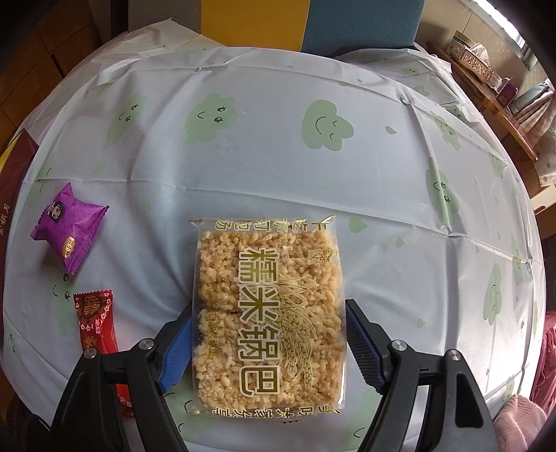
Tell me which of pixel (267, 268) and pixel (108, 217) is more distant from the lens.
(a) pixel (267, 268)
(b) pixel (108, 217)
(b) pixel (108, 217)

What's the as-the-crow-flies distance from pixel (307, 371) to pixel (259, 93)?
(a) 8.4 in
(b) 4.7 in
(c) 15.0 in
(a) 8.4 in

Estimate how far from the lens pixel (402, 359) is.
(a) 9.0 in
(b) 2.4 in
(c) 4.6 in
(b) 2.4 in

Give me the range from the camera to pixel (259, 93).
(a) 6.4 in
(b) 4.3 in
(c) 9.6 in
(a) 6.4 in

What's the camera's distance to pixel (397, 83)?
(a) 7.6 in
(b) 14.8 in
(a) 7.6 in

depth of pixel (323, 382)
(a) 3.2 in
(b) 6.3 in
(a) 3.2 in

